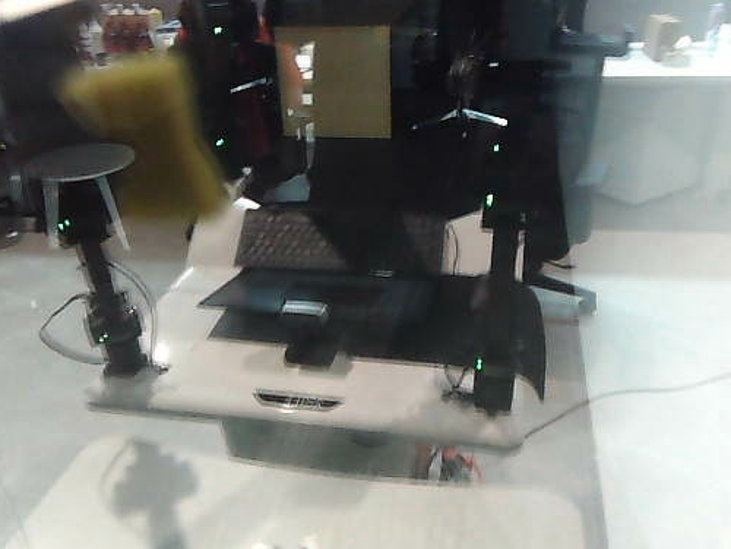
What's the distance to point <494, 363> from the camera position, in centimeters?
~101.7 centimeters

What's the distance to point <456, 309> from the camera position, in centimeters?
~124.8 centimeters

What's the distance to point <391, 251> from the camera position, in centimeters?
~139.0 centimeters

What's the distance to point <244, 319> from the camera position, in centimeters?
~124.1 centimeters

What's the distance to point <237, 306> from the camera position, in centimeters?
~127.0 centimeters

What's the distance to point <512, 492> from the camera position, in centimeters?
~92.3 centimeters

